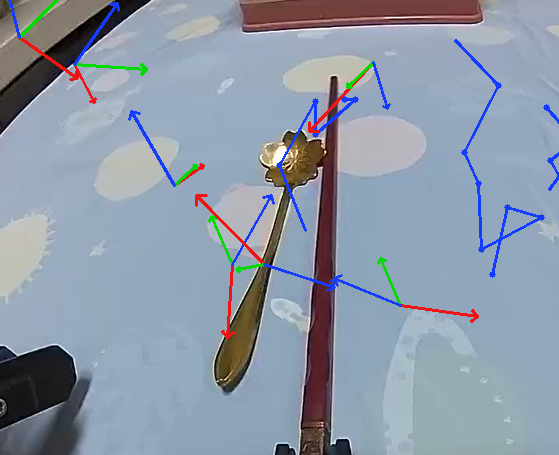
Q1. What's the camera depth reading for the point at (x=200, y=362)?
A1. 14.8 centimeters.

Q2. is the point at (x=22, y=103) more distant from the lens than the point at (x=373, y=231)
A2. Yes.

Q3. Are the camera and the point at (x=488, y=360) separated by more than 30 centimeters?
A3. No.

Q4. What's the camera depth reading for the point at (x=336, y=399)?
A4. 12.8 centimeters.

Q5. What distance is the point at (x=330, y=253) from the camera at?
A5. 16.8 centimeters.

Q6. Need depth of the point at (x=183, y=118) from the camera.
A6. 27.3 centimeters.

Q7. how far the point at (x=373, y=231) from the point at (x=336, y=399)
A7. 6.7 centimeters.

